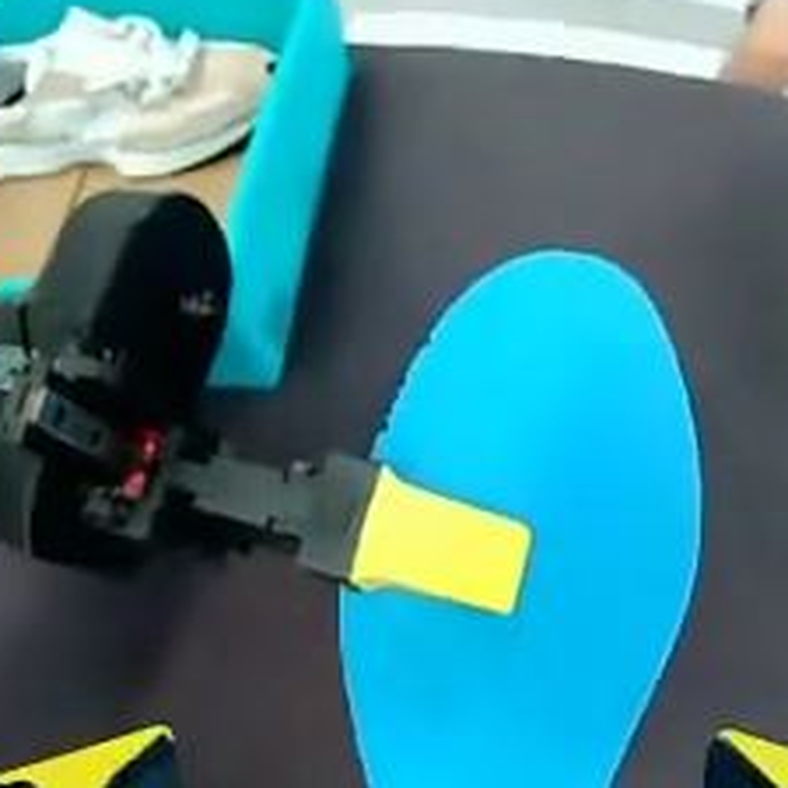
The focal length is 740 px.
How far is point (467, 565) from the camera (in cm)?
16.8
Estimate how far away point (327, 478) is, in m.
0.163
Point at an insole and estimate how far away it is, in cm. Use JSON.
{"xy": [520, 667], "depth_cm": 17.5}
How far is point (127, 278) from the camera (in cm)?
17.7
